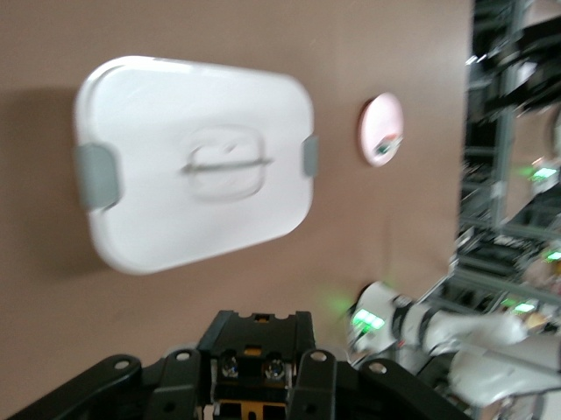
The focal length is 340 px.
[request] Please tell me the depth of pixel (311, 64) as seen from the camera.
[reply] It's 719 mm away.
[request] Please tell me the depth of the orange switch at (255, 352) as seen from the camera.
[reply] It's 120 mm away.
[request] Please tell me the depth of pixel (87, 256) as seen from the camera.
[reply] It's 489 mm away.
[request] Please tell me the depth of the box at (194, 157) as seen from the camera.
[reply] It's 411 mm away.
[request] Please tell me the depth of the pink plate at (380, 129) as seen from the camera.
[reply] It's 917 mm away.
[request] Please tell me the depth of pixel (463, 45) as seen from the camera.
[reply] It's 1209 mm away.
